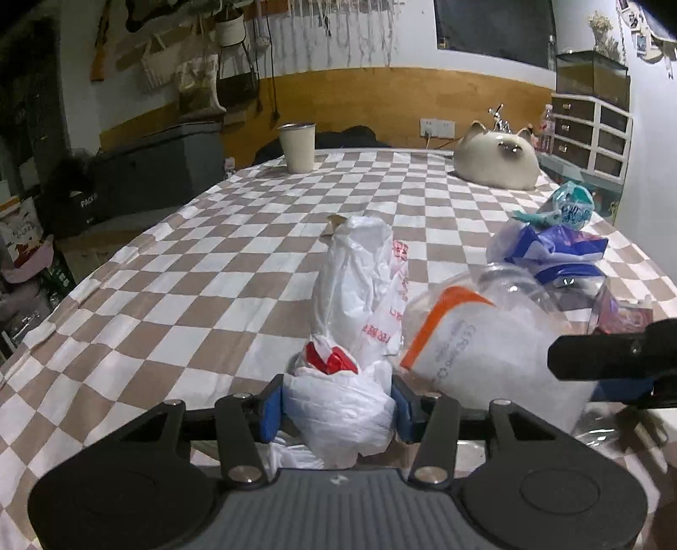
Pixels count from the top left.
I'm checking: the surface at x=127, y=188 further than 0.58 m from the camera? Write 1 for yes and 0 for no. 1
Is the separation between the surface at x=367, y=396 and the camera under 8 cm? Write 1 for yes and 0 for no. 0
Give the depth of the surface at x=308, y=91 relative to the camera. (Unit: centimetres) 127.5 cm
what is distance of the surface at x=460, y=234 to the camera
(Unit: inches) 13.0 in
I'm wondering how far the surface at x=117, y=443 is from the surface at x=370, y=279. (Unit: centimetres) 12.2 cm
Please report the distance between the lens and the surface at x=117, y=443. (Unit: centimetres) 6.2 cm
